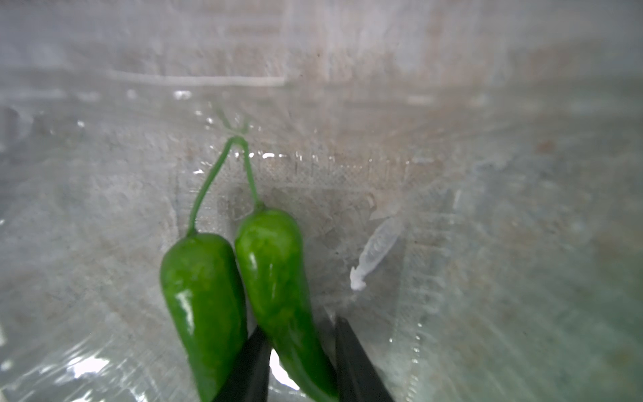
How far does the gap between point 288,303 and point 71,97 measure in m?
0.114

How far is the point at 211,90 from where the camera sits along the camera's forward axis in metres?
0.082

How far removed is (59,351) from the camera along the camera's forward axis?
114 mm

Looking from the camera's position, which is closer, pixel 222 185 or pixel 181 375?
pixel 222 185

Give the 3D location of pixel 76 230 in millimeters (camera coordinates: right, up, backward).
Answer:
(-113, -13, -98)

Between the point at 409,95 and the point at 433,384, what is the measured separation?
0.374ft

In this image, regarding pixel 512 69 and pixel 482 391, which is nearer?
pixel 512 69

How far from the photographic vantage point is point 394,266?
0.092 metres

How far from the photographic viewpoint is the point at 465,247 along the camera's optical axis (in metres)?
0.089

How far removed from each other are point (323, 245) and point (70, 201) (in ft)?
0.374

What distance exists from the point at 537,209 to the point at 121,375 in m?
0.205

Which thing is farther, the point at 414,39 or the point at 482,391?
the point at 482,391

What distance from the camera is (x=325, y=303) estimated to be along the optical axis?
9.8cm

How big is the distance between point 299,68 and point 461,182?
0.226 feet

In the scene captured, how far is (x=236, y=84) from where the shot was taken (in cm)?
8.1

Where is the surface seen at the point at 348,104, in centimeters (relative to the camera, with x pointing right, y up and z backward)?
(0.9, 3.2, -8.0)

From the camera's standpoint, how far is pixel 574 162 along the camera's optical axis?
0.081 metres

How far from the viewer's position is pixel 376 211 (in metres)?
0.088

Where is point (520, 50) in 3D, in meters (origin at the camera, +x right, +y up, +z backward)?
(0.062, 0.044, -0.074)

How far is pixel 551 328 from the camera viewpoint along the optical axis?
0.094 meters

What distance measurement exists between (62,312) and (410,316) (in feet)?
0.560
